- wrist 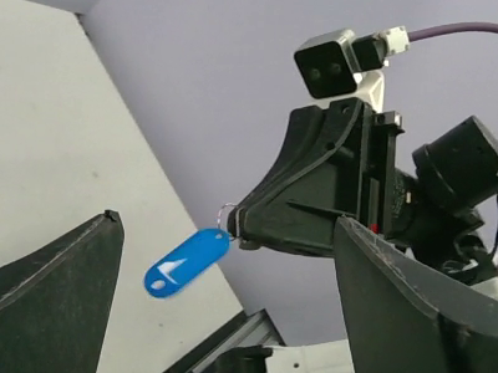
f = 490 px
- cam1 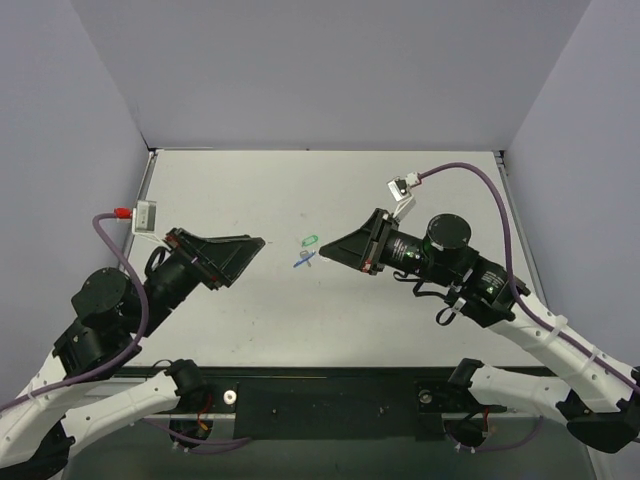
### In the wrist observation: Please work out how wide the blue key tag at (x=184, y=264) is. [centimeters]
1.7 cm

